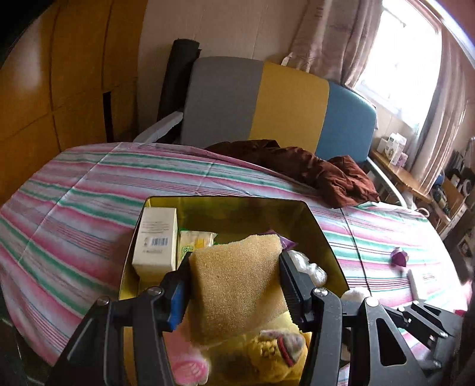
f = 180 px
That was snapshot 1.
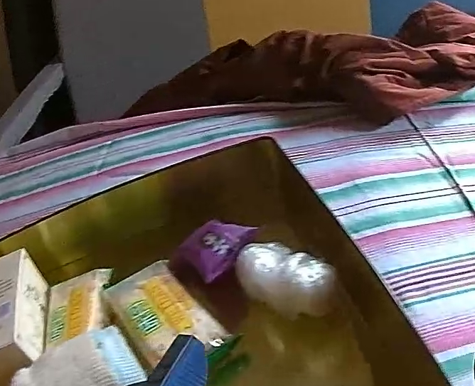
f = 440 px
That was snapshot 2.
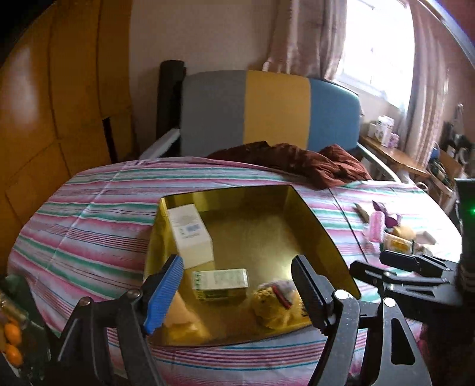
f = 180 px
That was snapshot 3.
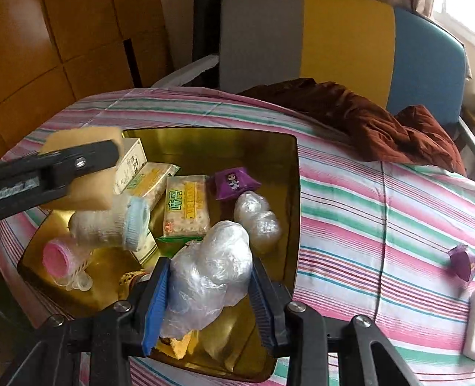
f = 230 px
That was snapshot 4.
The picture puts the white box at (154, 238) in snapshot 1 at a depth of 8 in.
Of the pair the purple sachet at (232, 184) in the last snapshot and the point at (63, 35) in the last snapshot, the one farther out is the point at (63, 35) in the last snapshot.
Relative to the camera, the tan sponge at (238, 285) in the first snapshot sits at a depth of 4 in.
